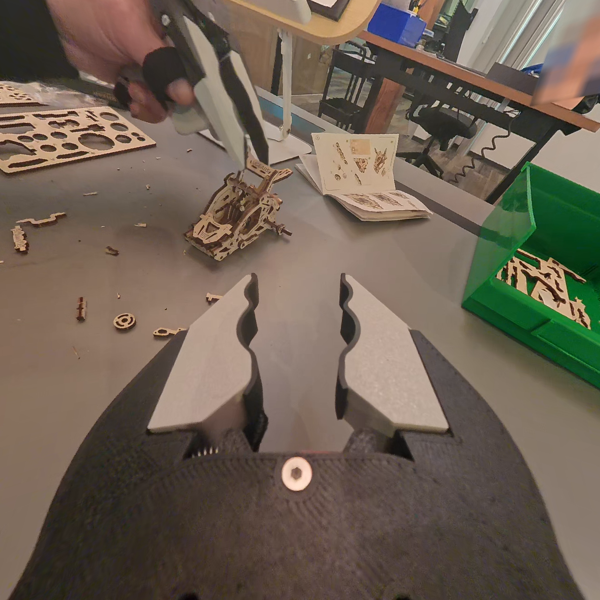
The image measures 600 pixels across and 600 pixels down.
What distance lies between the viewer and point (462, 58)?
109.69 inches

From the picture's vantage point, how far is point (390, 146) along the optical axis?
425mm

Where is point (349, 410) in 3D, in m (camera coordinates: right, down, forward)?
(0.014, 0.032, 0.073)

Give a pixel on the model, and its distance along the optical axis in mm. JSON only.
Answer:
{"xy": [238, 216], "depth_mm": 250}

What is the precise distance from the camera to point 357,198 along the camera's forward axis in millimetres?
363

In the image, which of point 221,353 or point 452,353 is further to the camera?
point 452,353

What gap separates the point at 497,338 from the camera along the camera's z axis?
26.6 cm

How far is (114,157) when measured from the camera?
307mm

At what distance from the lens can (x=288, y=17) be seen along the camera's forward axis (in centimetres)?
29.5

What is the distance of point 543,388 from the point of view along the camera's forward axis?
23.7 centimetres

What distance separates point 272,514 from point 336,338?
6.93 inches

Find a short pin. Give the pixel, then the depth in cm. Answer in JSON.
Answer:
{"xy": [81, 308], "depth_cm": 17.4}

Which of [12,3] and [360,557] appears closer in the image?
[360,557]

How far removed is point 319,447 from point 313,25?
43.4 cm

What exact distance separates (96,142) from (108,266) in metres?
0.228

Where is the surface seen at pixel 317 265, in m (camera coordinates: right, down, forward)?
(0.019, -0.037, 0.273)

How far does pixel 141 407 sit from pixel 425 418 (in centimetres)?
7.3

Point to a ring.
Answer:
[124, 322]

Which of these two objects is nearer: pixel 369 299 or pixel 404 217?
pixel 369 299

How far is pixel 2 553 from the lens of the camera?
0.105m

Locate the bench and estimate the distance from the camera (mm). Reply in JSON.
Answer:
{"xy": [324, 259], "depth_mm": 282}
